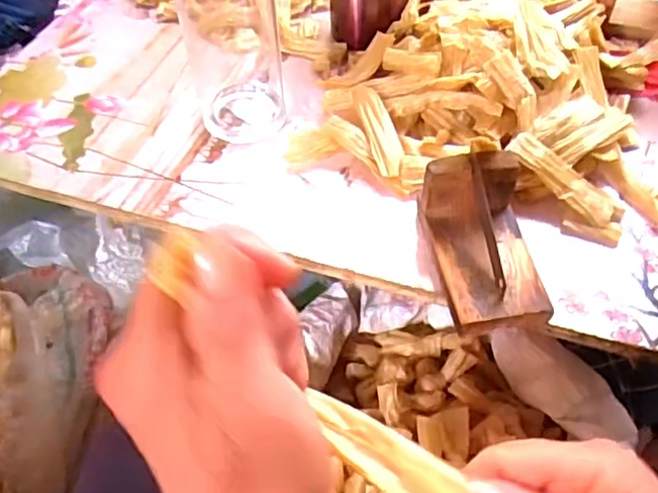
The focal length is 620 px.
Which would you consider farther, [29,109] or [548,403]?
[29,109]

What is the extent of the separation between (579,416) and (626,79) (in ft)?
0.925

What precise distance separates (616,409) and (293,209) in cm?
27.1

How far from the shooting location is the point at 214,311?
181 mm

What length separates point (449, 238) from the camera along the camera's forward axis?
40.9 cm

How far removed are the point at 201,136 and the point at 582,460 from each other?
38.6 centimetres

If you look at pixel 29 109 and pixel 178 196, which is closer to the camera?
pixel 178 196

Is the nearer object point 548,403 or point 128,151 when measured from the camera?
point 548,403

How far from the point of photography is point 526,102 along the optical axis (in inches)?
18.03

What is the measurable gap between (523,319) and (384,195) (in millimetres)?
145

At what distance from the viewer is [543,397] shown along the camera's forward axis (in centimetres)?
43.3

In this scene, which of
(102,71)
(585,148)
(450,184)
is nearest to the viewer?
(450,184)

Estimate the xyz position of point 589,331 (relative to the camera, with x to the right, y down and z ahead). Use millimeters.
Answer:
(165, 54, 382)

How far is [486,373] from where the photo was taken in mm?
477

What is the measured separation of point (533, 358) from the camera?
446 millimetres

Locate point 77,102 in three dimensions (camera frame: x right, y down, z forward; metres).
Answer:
(-0.212, -0.122, 0.534)

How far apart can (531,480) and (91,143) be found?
1.374 feet

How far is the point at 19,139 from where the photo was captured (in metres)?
0.507

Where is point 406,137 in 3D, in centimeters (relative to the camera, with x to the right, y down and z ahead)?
(6.1, -8.5, 47.9)

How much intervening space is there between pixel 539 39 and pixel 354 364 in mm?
301

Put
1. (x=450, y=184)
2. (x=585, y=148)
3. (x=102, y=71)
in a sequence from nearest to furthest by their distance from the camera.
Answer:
(x=450, y=184) → (x=585, y=148) → (x=102, y=71)

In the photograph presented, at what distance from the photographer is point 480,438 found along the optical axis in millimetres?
410

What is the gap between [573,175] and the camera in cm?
44.2
